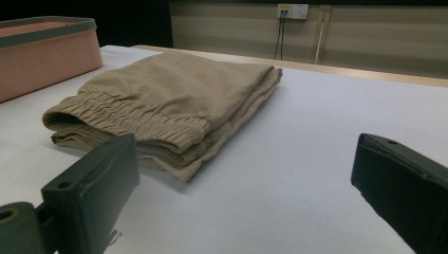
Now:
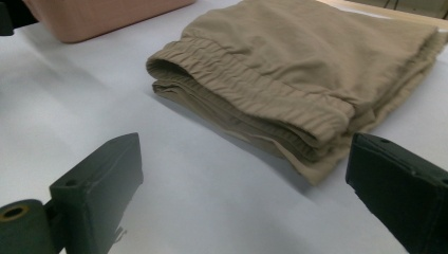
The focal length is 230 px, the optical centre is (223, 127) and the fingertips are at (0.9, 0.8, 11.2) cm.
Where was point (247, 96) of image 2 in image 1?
[132, 129]
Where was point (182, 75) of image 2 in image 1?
[79, 124]
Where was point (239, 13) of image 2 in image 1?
[132, 70]
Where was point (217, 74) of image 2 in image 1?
[106, 117]
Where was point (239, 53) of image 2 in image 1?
[127, 99]
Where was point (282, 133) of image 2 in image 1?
[160, 151]
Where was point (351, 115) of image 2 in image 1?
[206, 127]
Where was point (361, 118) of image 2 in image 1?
[221, 129]
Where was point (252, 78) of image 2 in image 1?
[137, 116]
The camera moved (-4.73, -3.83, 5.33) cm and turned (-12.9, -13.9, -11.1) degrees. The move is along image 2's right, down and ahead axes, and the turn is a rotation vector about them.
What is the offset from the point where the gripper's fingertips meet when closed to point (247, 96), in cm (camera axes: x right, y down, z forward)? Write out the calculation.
Match in image 1: (132, 129)
Lens distortion: small
Without the rotation = (132, 129) rotated by (12.9, 13.9, 11.1) degrees = (196, 66)
Disparity in x = 196 - 247 = -51 px
Pixels from centre = 196 - 223 = -27 px
Depth = (focal length · move right - pixels from centre · move ahead) / disparity = (230 · (-4.73) - (-27) · 5.33) / (-51) = (-1087.9 - (-143.91)) / (-51) = -943.99 / (-51) = 18.5 cm
Right of the camera = (x - centre x) · depth / focal length = (247 - 223) · 18.5 / 230 = 1.9 cm
Down from the camera = (y - centre y) · depth / focal length = (96 - 127) · 18.5 / 230 = -2.5 cm
Offset = (right, down, depth) - fingertips = (1.9, -2.5, 18.5) - (0.9, 0.8, 11.2) = (1.0, -3.3, 7.3) cm
Between the fingers? no
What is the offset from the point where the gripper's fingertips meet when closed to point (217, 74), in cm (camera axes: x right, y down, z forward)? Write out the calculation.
Match in image 1: (106, 117)
Lens distortion: small
Without the rotation = (106, 117) rotated by (12.9, 13.9, 11.1) degrees = (175, 50)
Disparity in x = 175 - 217 = -42 px
Pixels from centre = 175 - 223 = -48 px
Depth = (focal length · move right - pixels from centre · move ahead) / disparity = (230 · (-4.73) - (-48) · 5.33) / (-42) = (-1087.9 - (-255.84)) / (-42) = -832.06 / (-42) = 19.8 cm
Right of the camera = (x - centre x) · depth / focal length = (217 - 223) · 19.8 / 230 = -0.5 cm
Down from the camera = (y - centre y) · depth / focal length = (74 - 127) · 19.8 / 230 = -4.6 cm
Offset = (right, down, depth) - fingertips = (-0.5, -4.6, 19.8) - (0.9, 0.8, 11.2) = (-1.4, -5.4, 8.6) cm
Between the fingers? no
